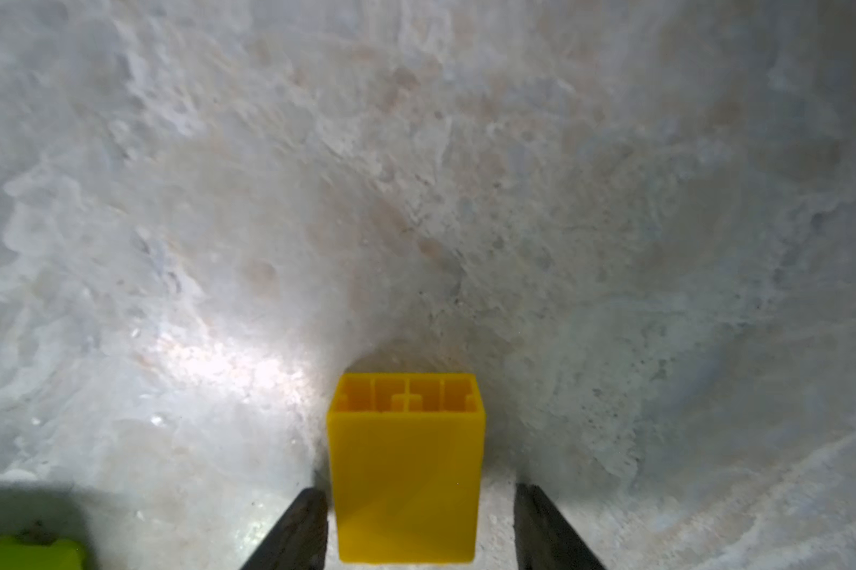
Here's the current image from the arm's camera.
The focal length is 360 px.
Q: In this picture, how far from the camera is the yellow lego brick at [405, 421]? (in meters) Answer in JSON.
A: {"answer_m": 0.075}
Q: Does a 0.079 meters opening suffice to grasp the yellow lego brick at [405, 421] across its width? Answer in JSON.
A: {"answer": true}
